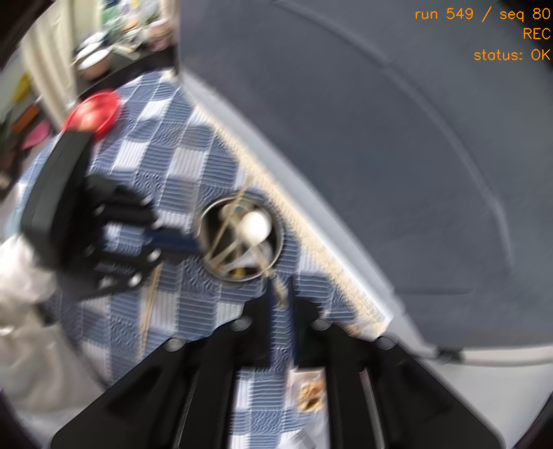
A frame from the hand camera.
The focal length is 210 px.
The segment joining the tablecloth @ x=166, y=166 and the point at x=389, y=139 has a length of 16.2 in.
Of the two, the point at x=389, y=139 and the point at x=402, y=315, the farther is the point at x=402, y=315.
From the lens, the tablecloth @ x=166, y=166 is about 15.4 in away.
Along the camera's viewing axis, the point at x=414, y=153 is 8.6 in out.
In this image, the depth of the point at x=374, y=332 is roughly 14.1 in.
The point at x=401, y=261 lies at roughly 14.2 in from the camera.
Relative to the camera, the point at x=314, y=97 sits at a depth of 11.0 in.
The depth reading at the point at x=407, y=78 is 6.3 in.
